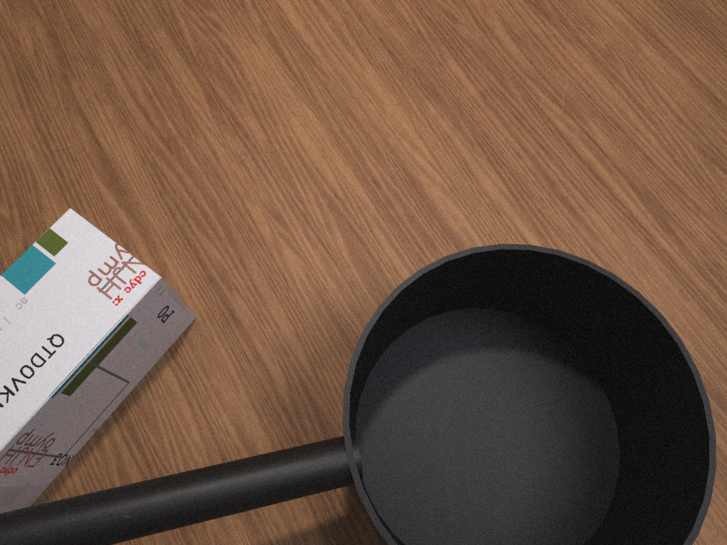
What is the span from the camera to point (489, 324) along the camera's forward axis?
0.378 metres

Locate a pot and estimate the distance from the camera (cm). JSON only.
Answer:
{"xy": [472, 423], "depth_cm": 35.6}

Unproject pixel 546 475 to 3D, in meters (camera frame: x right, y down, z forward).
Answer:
(0.108, 0.119, 0.345)

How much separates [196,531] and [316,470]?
12.6 cm

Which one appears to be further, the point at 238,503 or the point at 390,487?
the point at 390,487

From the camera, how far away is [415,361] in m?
0.369

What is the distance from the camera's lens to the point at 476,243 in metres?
0.403

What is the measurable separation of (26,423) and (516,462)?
0.265m

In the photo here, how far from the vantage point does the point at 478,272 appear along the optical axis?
1.061 ft

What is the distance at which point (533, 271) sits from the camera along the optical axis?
320mm

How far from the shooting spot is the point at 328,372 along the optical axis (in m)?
0.370

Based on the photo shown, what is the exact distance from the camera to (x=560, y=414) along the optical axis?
35.8 centimetres

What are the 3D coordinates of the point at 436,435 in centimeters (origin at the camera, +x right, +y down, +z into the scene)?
(4.4, 9.8, 35.3)

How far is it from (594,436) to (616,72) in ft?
0.920

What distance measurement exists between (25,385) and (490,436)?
25.5 centimetres

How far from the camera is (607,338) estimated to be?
33.3cm

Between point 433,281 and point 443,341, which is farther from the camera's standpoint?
point 443,341

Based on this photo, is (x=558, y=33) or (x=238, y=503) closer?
(x=238, y=503)
